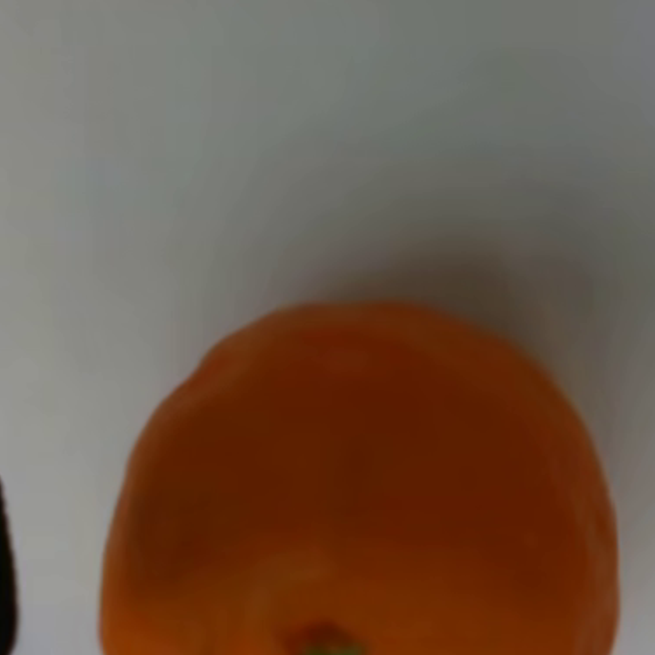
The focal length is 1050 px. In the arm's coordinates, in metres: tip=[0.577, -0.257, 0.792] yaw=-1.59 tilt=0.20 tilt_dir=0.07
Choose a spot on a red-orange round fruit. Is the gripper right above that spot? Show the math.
Red-orange round fruit: pixel (367, 484)
Spot straight below the gripper: (425, 473)
Gap right in the picture ≈ -0.007 m
Gap up in the picture ≈ -0.001 m
Picture right, in the arm's axes = (cos(yaw), sin(yaw)) = (cos(-1.59), sin(-1.59)) = (-0.019, -1.000)
Picture up, in the arm's axes = (-sin(yaw), cos(yaw)) = (1.000, -0.019)
Move = gap right · picture right + gap up · picture up = -0.007 · (-0.019, -1.000) + (-0.001) · (1.000, -0.019) = (-0.001, 0.007) m
New position = tip + move = (0.577, -0.257) + (-0.001, 0.007) = (0.576, -0.250) m
Length of the move = √((-0.001)² + 0.007²) = 0.007 m
Lined up (within 0.02 m)? 0.007 < 0.02, so yes
